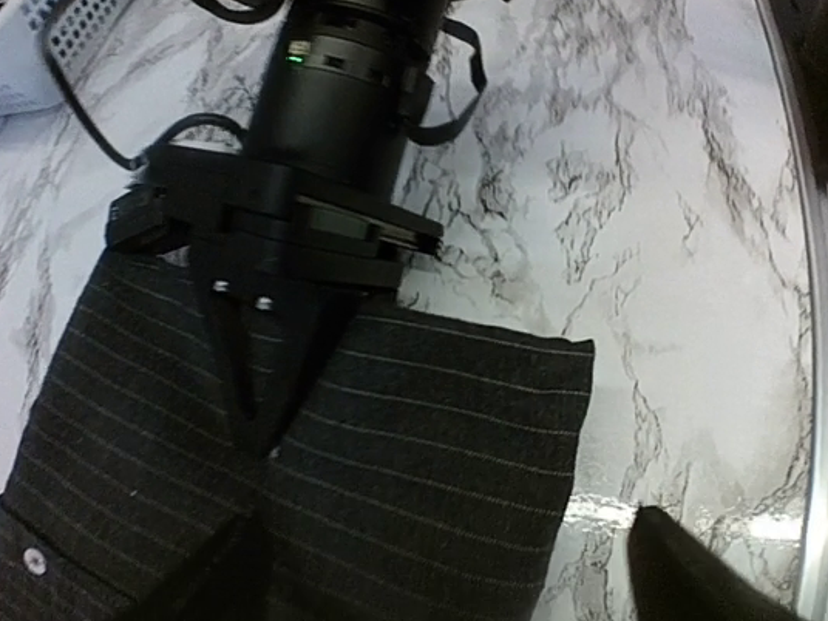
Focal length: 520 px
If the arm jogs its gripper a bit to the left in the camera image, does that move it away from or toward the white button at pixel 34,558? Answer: toward
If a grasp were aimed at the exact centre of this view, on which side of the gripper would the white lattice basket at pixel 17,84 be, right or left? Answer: left
